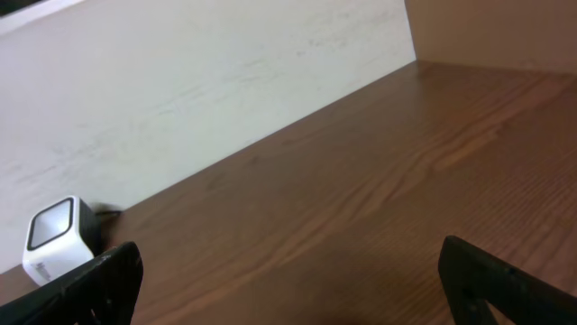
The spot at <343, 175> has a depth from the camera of 41 cm.
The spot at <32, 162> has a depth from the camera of 51 cm.
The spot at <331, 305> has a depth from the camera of 26 cm.
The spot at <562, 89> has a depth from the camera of 38 cm.
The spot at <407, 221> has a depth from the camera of 30 cm.
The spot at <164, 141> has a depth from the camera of 56 cm.
